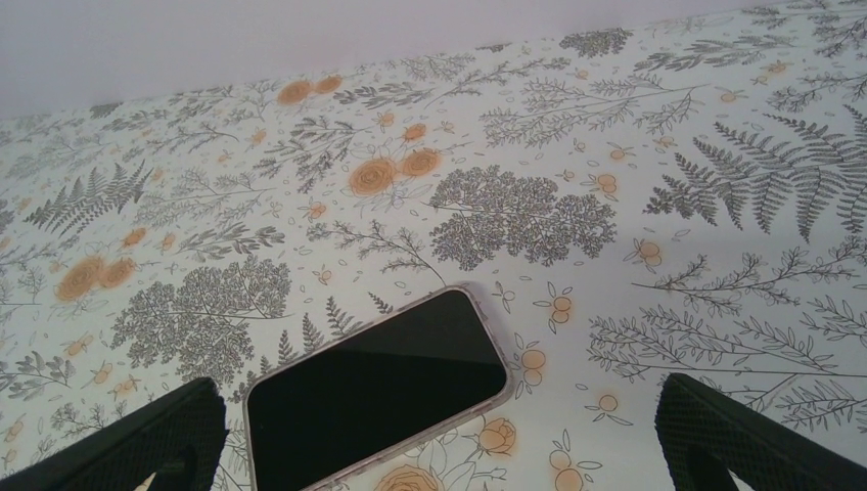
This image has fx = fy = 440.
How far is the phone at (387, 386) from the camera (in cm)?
24.4
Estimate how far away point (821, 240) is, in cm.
23.3
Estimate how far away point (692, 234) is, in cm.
25.5
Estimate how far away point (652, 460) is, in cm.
19.9
